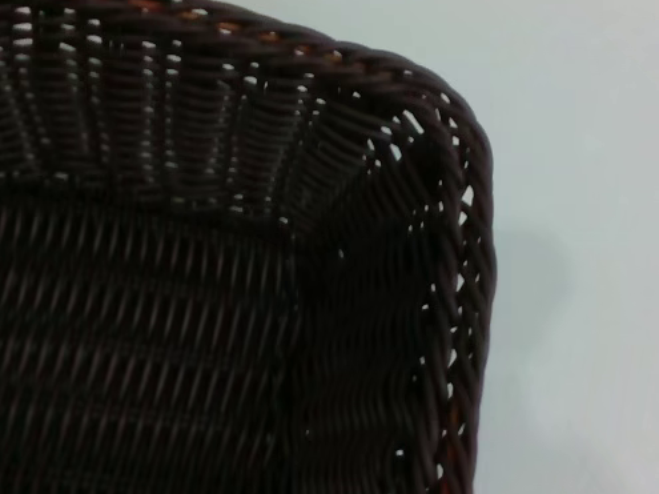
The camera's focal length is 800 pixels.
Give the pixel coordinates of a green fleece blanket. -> I don't see any green fleece blanket in this image.
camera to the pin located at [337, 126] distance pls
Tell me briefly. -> No pin in view, so I can't say.
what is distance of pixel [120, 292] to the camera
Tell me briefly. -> Its depth is about 30.3 cm.
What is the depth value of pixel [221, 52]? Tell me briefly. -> Roughly 25.4 cm from the viewpoint.
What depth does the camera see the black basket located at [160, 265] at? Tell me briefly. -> Approximately 31.0 cm.
